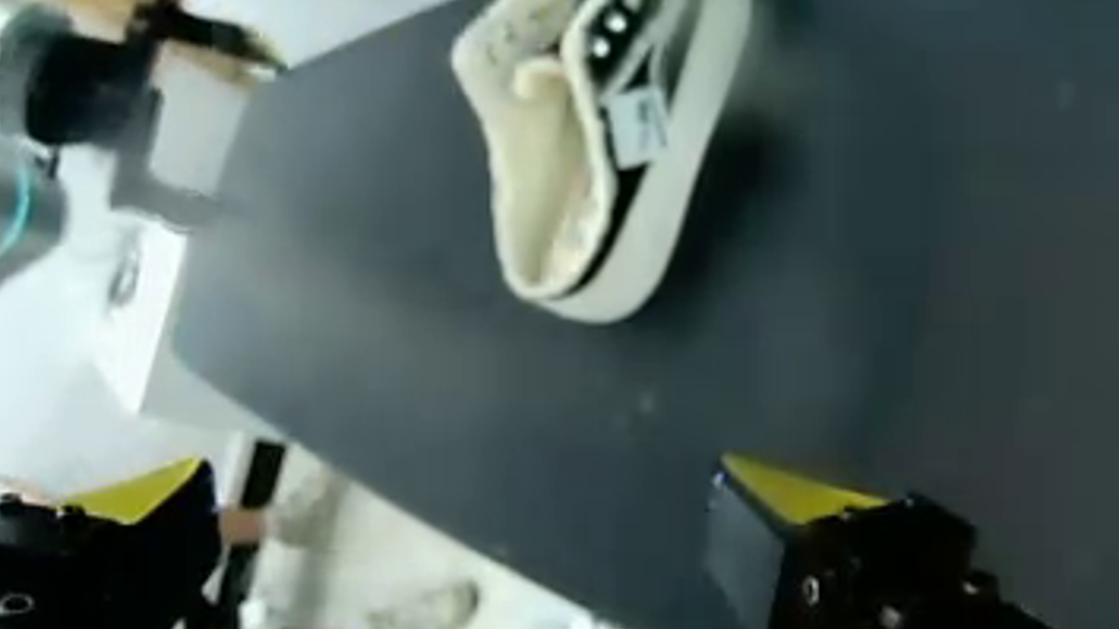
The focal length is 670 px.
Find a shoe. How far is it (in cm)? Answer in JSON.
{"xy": [608, 90], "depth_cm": 29.3}
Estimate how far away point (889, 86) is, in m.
0.266
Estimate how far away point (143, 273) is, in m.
1.358
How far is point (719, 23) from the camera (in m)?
0.324
